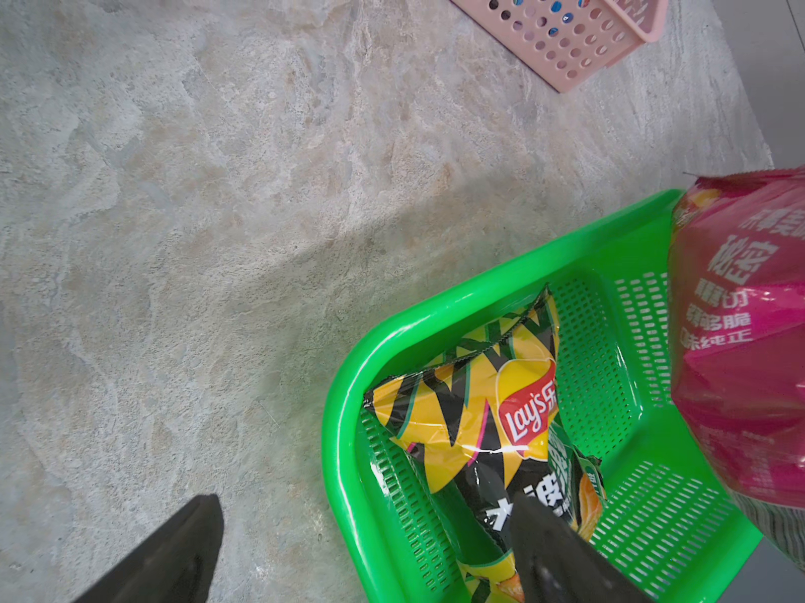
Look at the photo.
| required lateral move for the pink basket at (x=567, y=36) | right |
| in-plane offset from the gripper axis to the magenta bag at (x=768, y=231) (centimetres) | right by 17.7, up by 5.1 |
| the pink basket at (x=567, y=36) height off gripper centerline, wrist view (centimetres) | up by 16.1 |
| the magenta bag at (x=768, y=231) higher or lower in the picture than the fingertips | higher |
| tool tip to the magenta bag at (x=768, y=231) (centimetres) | 20.4 |
